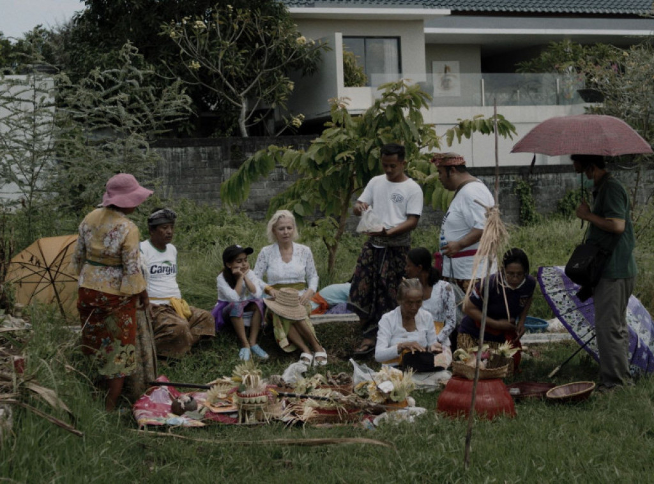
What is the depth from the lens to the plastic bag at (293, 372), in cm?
764.8
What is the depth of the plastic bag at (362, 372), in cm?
698.8
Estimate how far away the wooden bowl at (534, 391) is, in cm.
659.4
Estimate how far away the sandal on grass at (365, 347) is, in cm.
846.1
